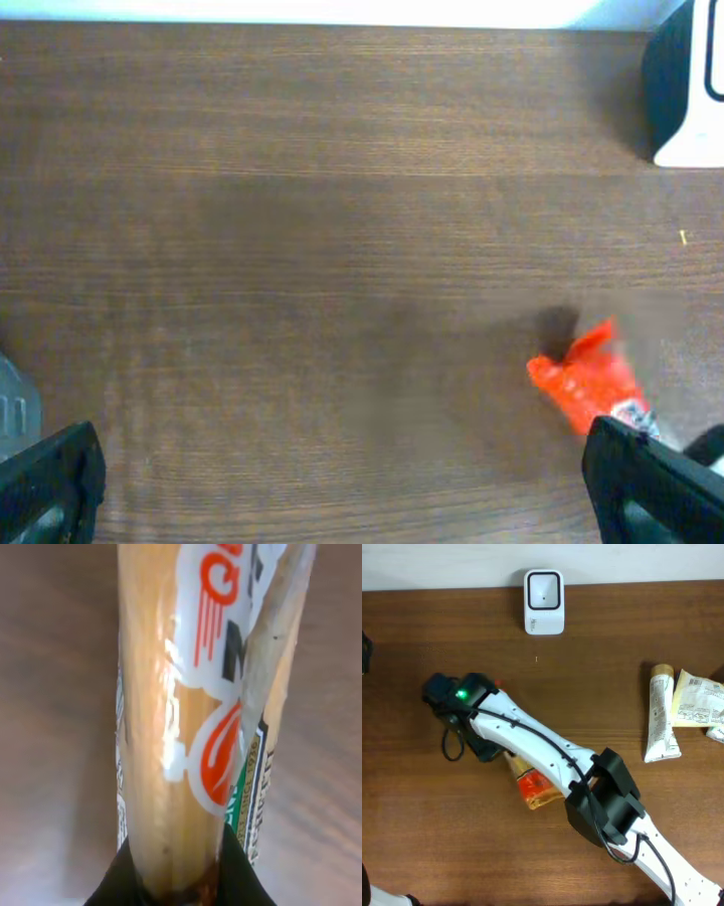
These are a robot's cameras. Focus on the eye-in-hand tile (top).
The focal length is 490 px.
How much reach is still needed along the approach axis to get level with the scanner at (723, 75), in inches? 13.0 in
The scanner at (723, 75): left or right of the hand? right
